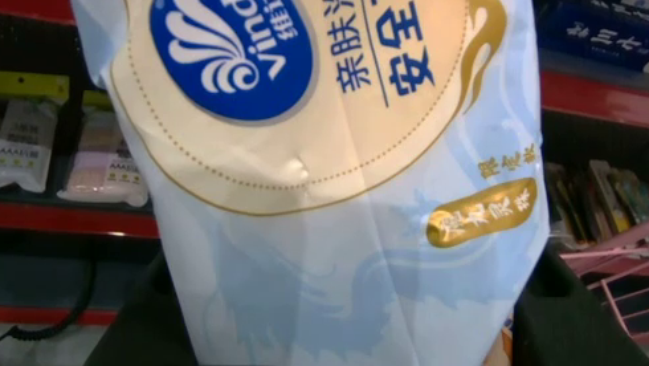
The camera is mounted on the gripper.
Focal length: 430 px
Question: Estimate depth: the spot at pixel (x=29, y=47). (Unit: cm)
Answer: 70.4cm

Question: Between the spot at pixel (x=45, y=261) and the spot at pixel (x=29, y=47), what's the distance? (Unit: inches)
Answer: 20.3in

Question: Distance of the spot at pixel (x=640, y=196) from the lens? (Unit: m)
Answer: 1.031m

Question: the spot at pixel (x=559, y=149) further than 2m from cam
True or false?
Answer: false

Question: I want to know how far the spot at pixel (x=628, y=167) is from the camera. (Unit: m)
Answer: 1.132m

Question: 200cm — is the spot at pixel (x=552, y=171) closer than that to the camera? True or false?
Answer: true

